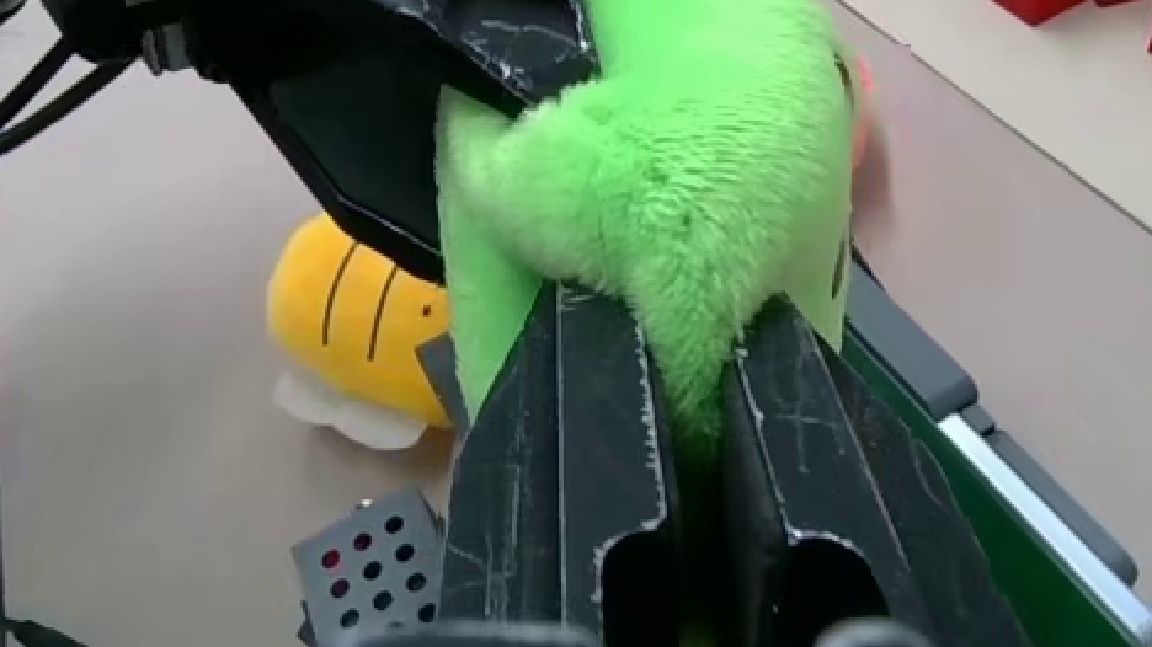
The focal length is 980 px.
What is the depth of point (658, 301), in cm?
8.0
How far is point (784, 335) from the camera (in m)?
0.079
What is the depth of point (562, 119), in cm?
8.7
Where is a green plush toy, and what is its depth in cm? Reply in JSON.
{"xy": [680, 185], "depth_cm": 8.2}
